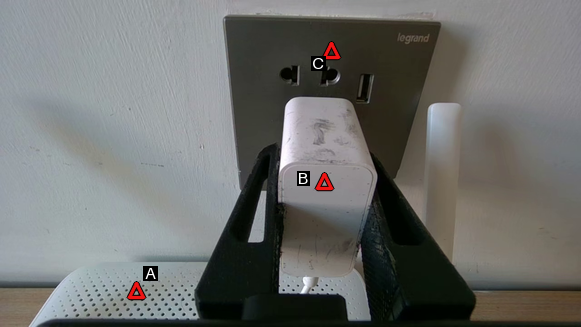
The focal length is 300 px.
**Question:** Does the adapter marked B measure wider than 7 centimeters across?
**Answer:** Nope.

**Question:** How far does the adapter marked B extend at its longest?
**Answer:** 7.5 centimeters.

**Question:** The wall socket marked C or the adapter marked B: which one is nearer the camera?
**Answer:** The adapter.

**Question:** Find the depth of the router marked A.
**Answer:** 19.3 centimeters.

